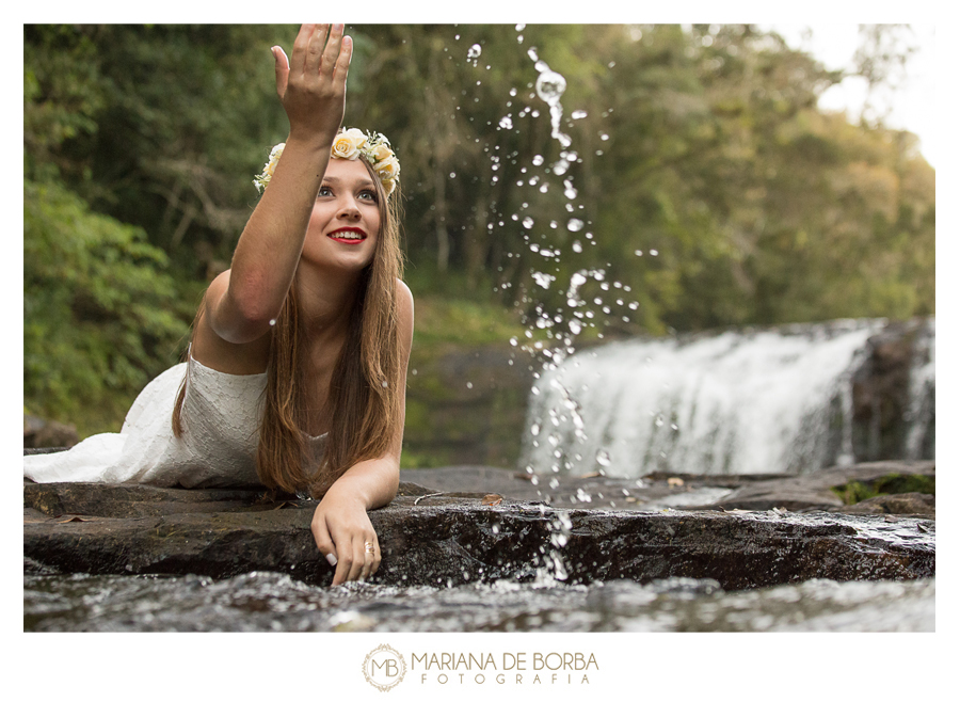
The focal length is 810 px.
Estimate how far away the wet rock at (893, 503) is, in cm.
304.9
